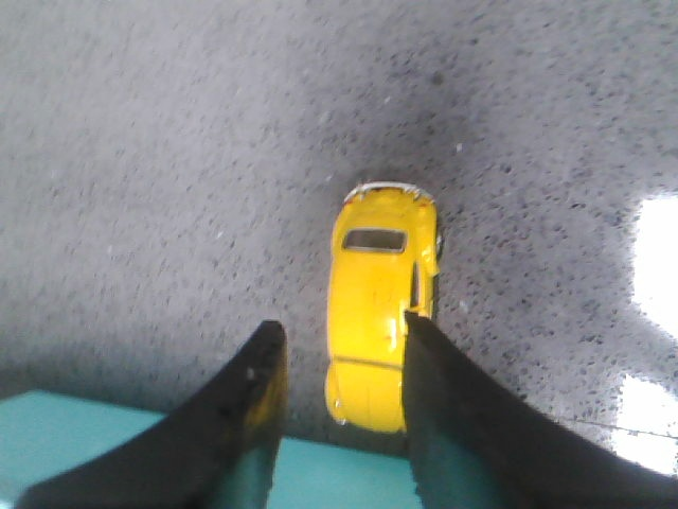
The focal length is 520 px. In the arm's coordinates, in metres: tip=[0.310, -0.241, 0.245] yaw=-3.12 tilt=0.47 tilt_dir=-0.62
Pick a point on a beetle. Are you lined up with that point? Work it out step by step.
Beetle: pixel (376, 308)
Spot straight below the gripper: (426, 301)
Error right in the image ~ -0.018 m
Error up in the image ~ -0.003 m
Image right, in the arm's axes = (cos(yaw), sin(yaw)) = (cos(-3.12), sin(-3.12)) = (-1.000, -0.022)
Image up, in the arm's axes = (-sin(yaw), cos(yaw)) = (0.022, -1.000)
Move = error right * image right + error up * image up = -0.018 * (-1.000, -0.022) + (-0.003) * (0.022, -1.000) = (0.018, 0.003) m
Goal = tip + move = (0.310, -0.241) + (0.018, 0.003) = (0.328, -0.238) m
Length of the move = sqrt(0.018**2 + 0.003**2) = 0.018 m
Lined up (within 0.02 m)? 0.018 < 0.02, so yes
